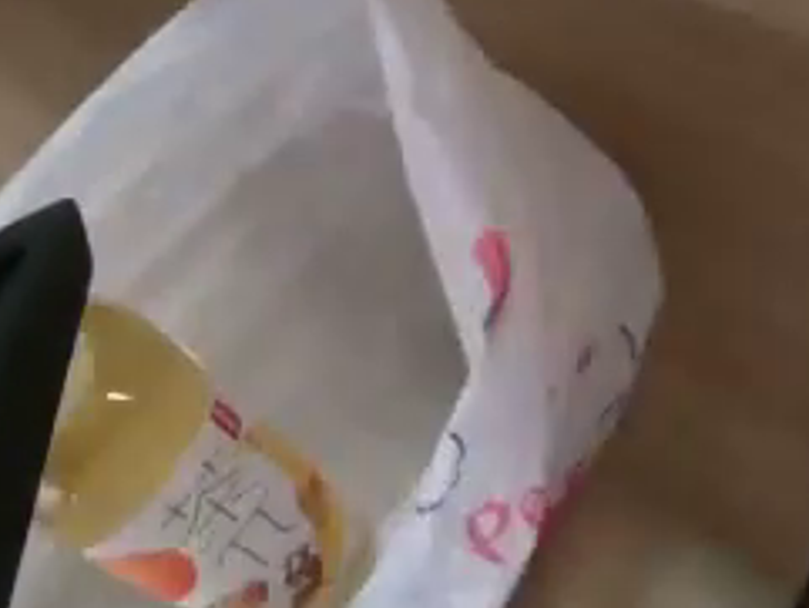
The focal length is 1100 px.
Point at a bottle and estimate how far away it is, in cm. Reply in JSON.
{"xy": [186, 495], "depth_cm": 29.8}
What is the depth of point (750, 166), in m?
0.43
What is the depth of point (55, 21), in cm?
68.7
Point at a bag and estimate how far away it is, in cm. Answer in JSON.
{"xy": [367, 226], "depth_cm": 43.5}
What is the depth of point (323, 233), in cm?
42.5
